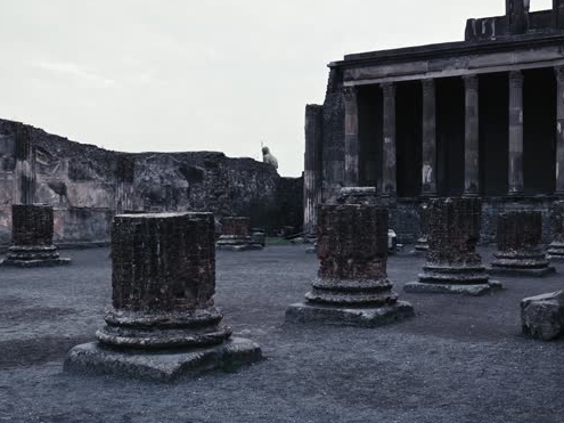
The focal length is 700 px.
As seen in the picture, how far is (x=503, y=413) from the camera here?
3.63 metres

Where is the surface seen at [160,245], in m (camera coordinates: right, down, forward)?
(-0.87, 0.24, 5.13)

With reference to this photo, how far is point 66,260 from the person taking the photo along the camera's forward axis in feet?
47.1

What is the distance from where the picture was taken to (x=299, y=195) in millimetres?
28000

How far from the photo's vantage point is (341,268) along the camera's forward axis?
7.27 meters

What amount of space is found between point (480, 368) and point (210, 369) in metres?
1.84

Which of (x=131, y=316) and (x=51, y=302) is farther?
(x=51, y=302)

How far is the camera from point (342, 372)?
15.4ft

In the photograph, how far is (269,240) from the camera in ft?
81.6

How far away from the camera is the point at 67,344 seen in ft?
19.1

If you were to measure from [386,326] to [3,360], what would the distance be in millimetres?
3294

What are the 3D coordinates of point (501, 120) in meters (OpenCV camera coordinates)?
(7.77, -3.23, 24.42)

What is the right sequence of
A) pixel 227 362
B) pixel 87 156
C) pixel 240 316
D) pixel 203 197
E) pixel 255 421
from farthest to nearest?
pixel 203 197, pixel 87 156, pixel 240 316, pixel 227 362, pixel 255 421

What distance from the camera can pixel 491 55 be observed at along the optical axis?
20.6m

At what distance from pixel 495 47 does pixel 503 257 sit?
1064cm

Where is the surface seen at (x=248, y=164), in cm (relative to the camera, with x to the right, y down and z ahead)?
(-121, -173, 2633)

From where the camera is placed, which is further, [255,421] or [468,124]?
[468,124]

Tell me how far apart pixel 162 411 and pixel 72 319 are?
3.53m

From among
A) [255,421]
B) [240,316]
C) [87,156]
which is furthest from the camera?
[87,156]

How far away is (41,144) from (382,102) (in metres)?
11.8

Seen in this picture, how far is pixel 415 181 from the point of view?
84.7 ft

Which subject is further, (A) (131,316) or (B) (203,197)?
(B) (203,197)

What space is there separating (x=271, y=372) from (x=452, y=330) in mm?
2282
